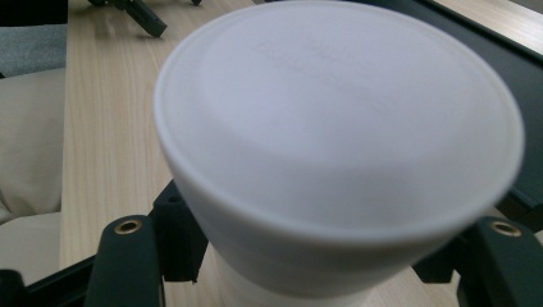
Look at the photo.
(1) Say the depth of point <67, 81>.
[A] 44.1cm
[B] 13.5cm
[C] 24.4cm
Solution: [C]
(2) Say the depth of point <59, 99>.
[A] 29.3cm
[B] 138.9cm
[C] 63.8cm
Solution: [A]
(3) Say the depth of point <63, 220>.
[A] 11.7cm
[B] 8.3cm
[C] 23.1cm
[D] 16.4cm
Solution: [D]
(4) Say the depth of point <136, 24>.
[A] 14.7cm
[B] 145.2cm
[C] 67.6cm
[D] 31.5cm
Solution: [D]
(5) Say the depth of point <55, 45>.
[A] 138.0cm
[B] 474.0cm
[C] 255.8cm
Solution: [A]
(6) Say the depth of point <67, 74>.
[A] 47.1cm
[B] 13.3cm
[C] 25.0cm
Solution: [C]
